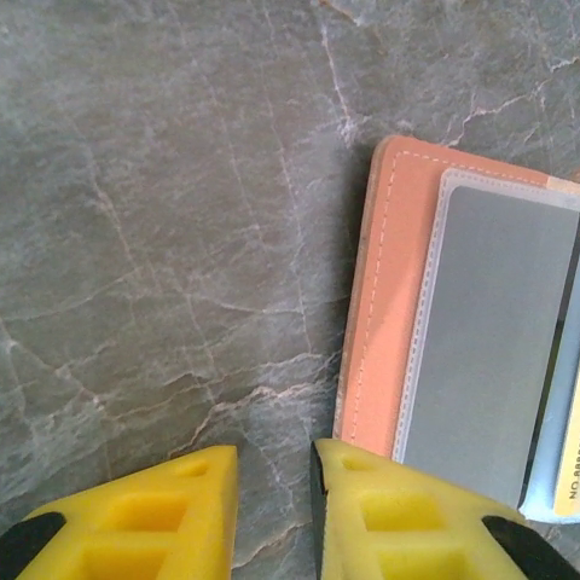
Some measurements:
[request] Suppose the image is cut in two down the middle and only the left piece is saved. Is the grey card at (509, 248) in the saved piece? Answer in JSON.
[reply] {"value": "no"}
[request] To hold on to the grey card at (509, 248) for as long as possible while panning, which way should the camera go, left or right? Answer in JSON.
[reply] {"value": "right"}
